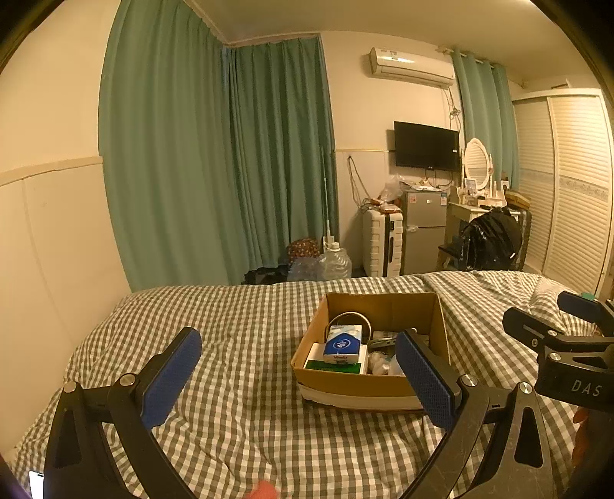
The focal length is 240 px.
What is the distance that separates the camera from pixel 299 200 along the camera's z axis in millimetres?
2277

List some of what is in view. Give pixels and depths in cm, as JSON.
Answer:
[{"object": "green-and-white flat box", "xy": [333, 364], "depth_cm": 32.1}, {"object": "blue-and-white tissue pack", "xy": [343, 343], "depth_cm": 33.2}, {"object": "checked bedspread", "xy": [249, 326], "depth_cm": 53.2}, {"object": "open cardboard box", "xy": [437, 318], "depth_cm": 34.6}]

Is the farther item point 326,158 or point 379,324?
point 326,158

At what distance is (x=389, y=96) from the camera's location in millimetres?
1748

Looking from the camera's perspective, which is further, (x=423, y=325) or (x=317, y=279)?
(x=317, y=279)

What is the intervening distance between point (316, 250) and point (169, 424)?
2.08 metres

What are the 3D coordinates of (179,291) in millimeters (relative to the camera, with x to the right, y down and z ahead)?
(-362, 88, 654)

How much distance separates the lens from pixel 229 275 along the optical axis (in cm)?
181.2

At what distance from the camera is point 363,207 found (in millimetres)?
2045

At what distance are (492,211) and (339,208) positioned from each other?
1400mm

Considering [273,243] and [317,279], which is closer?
[317,279]

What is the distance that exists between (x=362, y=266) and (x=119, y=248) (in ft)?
6.90

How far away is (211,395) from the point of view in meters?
0.33

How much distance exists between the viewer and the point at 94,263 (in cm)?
52.9

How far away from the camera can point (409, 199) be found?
1.72m

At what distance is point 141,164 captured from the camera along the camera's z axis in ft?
2.65

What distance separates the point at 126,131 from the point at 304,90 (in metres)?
1.78

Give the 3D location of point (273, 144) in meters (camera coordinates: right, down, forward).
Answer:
(-0.235, -1.135, 2.069)
